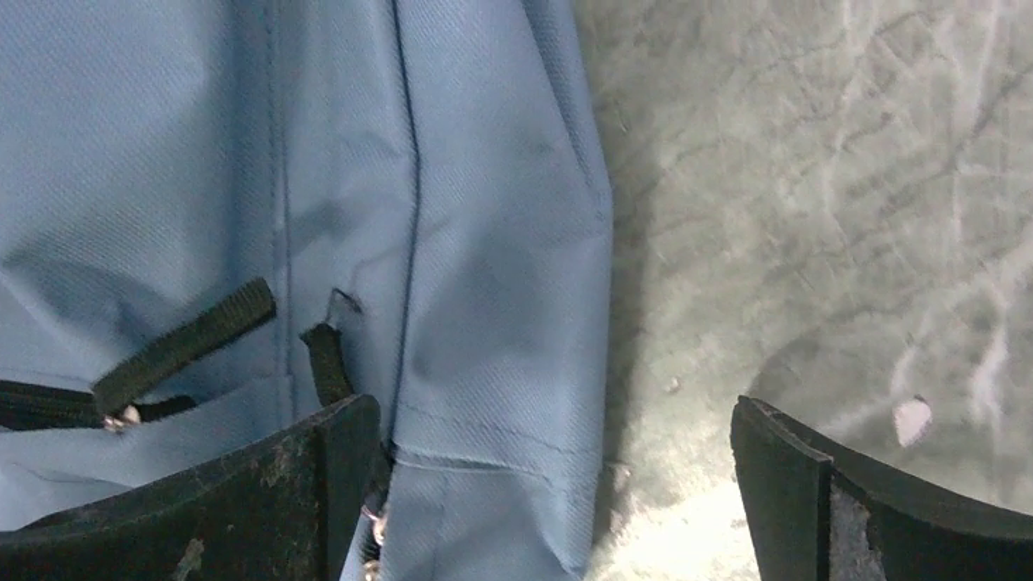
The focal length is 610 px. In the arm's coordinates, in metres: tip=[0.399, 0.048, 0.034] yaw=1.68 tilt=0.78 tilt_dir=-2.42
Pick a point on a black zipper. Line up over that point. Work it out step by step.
Black zipper: pixel (21, 407)
Where the gripper would land: (565, 404)
Error right in the picture ≈ -0.111 m
Error up in the picture ≈ 0.002 m
Picture right, in the arm's axes = (cos(yaw), sin(yaw)) = (cos(1.68), sin(1.68)) = (-0.109, 0.994)
Picture up, in the arm's axes = (-sin(yaw), cos(yaw)) = (-0.994, -0.109)
Move = error right × picture right + error up × picture up = -0.111 × (-0.109, 0.994) + 0.002 × (-0.994, -0.109) = (0.010, -0.111) m
Goal = tip + move = (0.399, 0.048) + (0.010, -0.111) = (0.409, -0.063) m
Distance to move = √(0.010² + (-0.111)²) = 0.111 m
Lined up before moving (within 0.02 m)? 0.111 ≥ 0.02, so no
